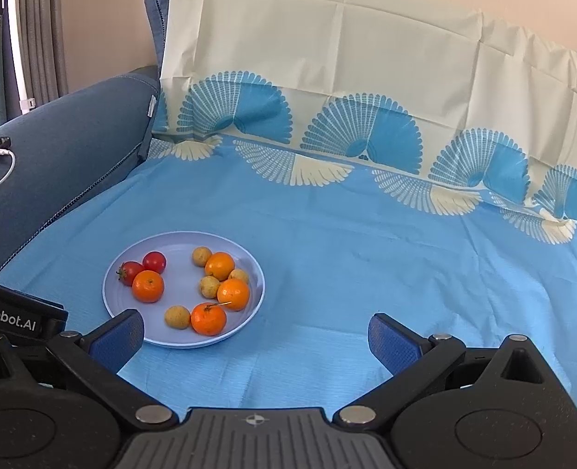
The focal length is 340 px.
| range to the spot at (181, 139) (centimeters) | 74.0 |
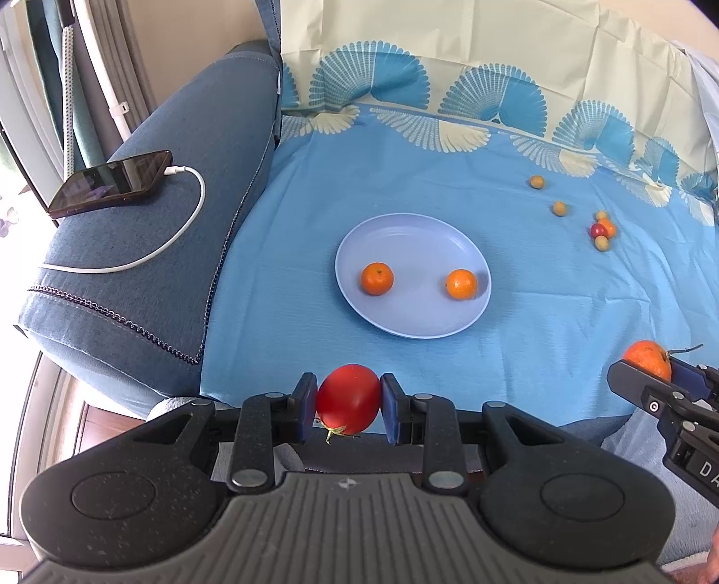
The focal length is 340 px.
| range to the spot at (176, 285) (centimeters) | 29.0 |
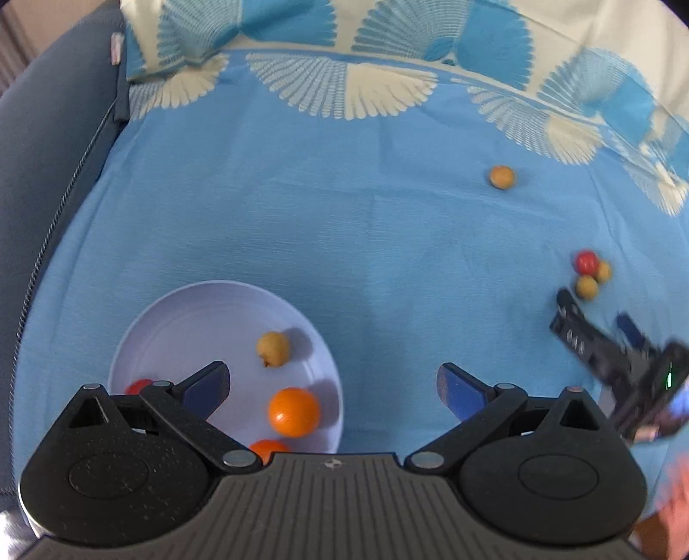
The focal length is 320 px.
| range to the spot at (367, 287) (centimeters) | 27.3 |
